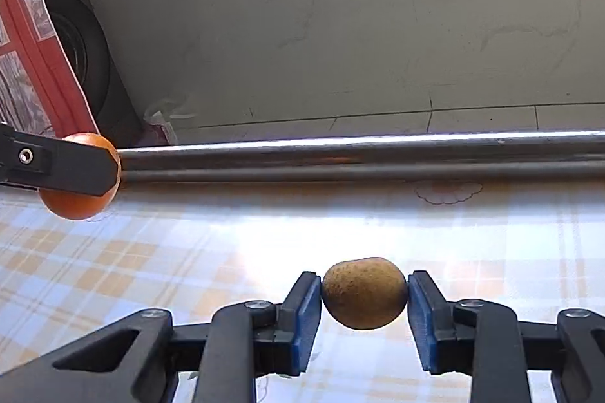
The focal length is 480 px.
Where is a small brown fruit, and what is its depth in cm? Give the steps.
Position in the image: (362, 292)
Opposite edges: (359, 259), (370, 329)
Span in pixels = √((370 − 359)² + (329 − 259)²) = 71 px
True span ≈ 1.9 cm
Distance = focal length × true span / span in pixels = 480 × 1.9 / 71 = 12.8 cm
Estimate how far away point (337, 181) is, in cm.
29.3
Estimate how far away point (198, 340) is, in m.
0.084
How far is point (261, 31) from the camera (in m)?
1.283
